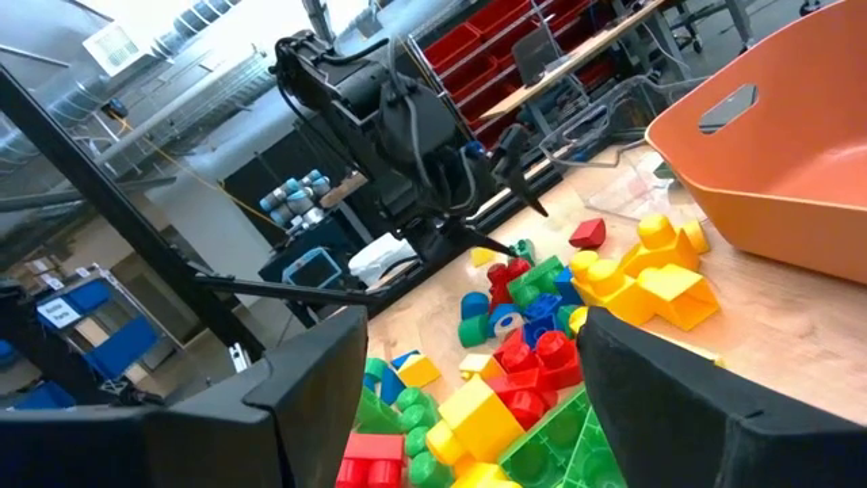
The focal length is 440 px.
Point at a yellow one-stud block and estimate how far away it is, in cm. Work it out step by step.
Position in the image: (474, 412)
Endpoints: (458, 440), (501, 404)
Span in the image = sqrt((501 - 458)^2 + (440 - 404)^2) = 56 px
Real span ≈ 3.7 cm
Distance = focal length * real span / span in the image = 440 * 3.7 / 56 = 29.1 cm
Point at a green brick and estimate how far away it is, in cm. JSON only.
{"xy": [534, 461], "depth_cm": 27.9}
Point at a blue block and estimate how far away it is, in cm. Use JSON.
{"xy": [564, 285], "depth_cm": 42.7}
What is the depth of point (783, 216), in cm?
26.6
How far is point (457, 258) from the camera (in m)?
0.77
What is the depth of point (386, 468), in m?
0.34
